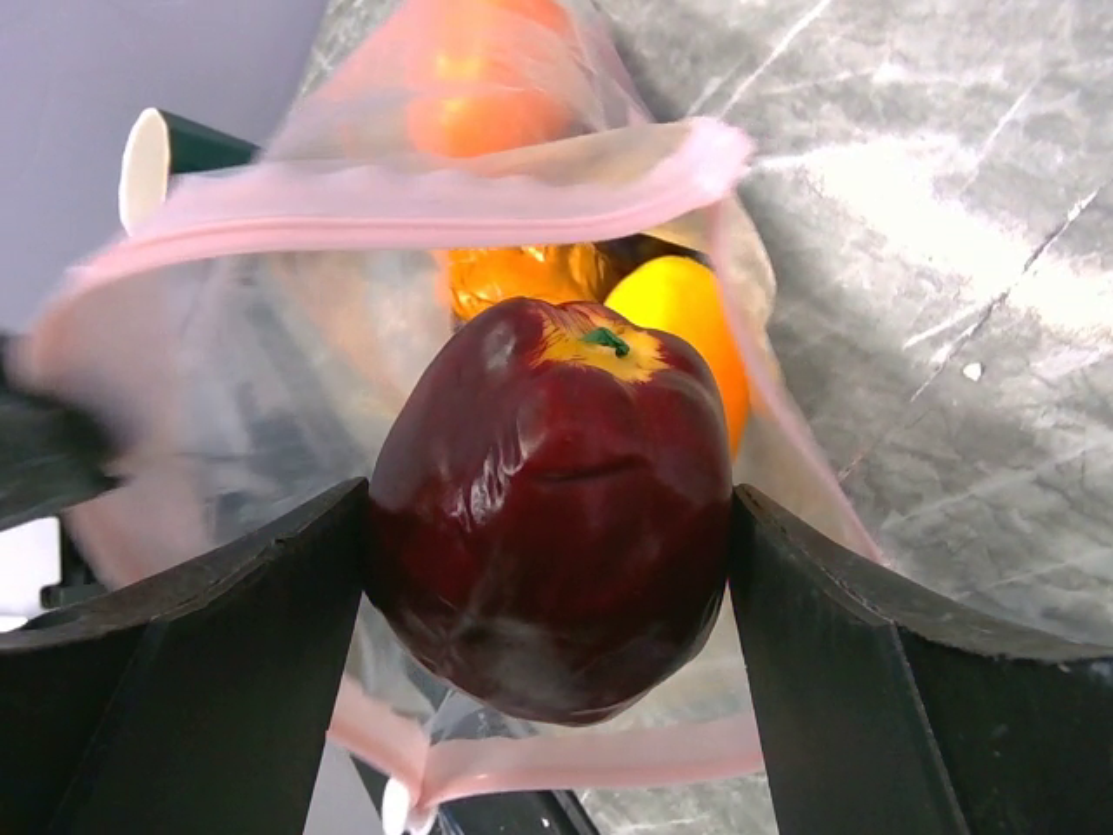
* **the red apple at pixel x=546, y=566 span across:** 6.3 centimetres
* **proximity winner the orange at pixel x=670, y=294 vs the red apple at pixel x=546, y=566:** the red apple
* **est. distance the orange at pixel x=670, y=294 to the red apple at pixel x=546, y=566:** 13.4 centimetres
